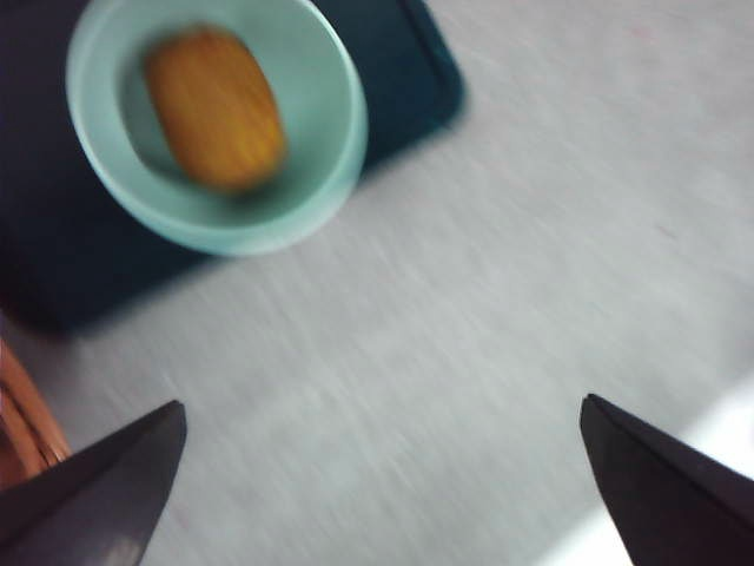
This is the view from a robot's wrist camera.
### Sorting the image centre and the yellow-brown fruit by x ascending, which comes first, the centre or the object?
The object

### Suppose the lens faces north horizontally: is the yellow-brown fruit more to the west or east of the image centre?
West

